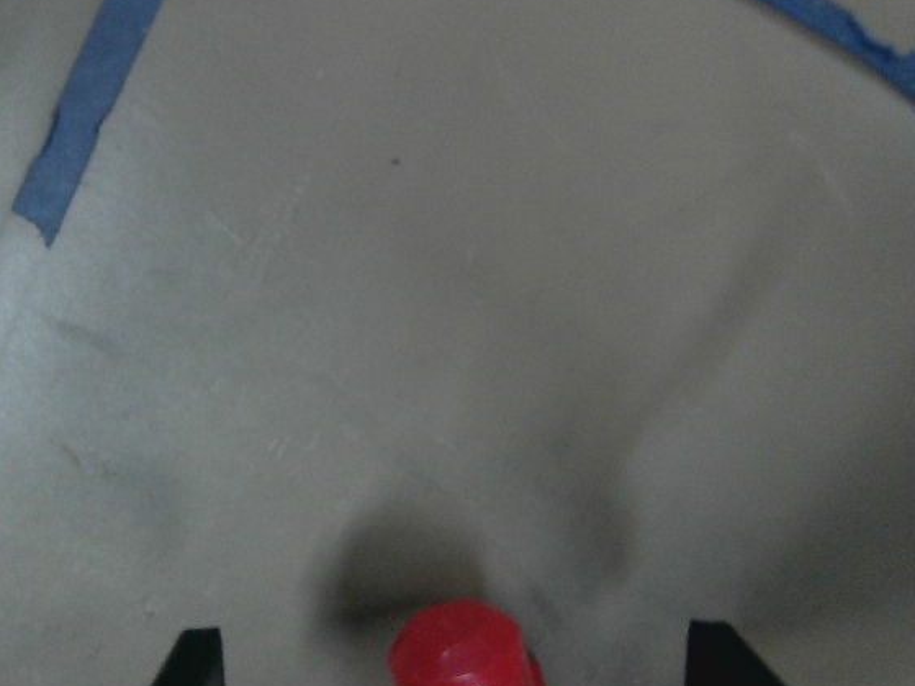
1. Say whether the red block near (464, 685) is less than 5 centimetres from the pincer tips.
Yep.
